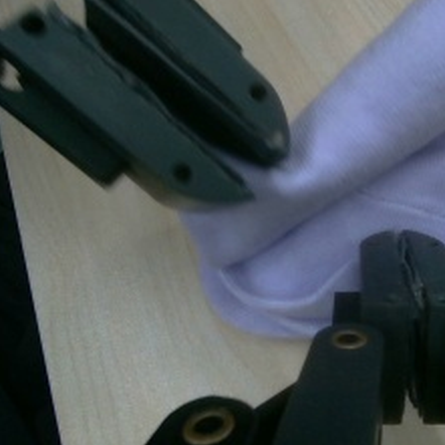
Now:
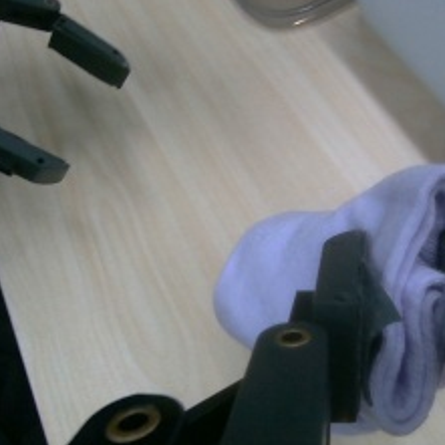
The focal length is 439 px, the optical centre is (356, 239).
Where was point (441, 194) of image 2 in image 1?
moved
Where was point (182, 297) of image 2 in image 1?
hidden
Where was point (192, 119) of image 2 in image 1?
out of view
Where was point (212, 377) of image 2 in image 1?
hidden
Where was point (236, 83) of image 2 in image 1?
out of view
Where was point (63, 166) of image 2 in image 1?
moved
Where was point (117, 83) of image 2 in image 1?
out of view
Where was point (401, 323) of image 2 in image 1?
moved
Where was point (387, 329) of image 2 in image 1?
moved
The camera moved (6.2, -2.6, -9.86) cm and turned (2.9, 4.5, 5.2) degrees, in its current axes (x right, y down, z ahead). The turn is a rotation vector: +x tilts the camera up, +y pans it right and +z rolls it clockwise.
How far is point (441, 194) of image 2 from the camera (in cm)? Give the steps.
In image 1: it moved, so can't triangulate
Depth by eye ≈ 9.6 cm
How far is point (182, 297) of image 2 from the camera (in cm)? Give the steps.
In image 1: hidden, so can't triangulate
Depth by eye ≈ 23.0 cm
